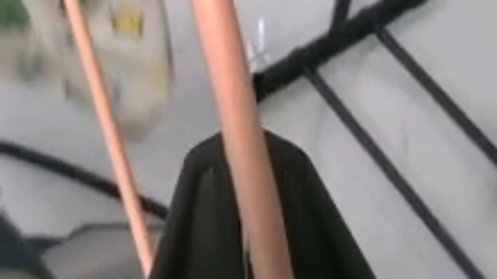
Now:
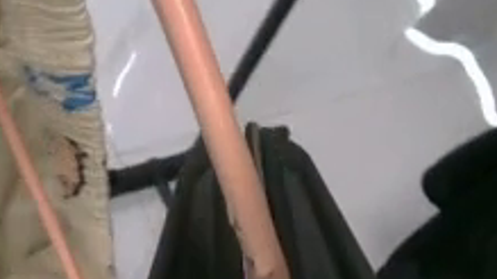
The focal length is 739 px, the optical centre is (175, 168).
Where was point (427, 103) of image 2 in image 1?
out of view
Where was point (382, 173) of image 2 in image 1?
out of view
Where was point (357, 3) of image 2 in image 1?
out of view
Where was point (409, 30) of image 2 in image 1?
out of view
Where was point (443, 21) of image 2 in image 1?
out of view
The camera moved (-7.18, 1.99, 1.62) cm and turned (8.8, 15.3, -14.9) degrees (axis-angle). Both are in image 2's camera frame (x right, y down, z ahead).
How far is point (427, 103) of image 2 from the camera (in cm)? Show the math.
Match in image 1: out of view, so can't triangulate
Depth by eye ≈ 153.4 cm
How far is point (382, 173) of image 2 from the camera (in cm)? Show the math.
Match in image 1: out of view, so can't triangulate
Depth by eye ≈ 141.1 cm
